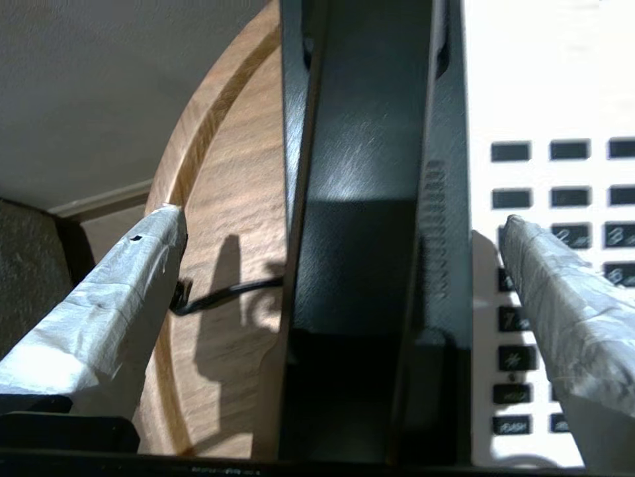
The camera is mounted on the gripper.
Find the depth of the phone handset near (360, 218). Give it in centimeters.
I'd say 11.4cm.
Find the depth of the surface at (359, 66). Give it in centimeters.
I'd say 11.8cm.
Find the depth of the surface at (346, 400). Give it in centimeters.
I'd say 11.4cm.
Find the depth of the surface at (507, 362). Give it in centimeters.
I'd say 16.0cm.
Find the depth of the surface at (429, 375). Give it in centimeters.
I'd say 15.9cm.
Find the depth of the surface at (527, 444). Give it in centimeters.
I'd say 16.3cm.
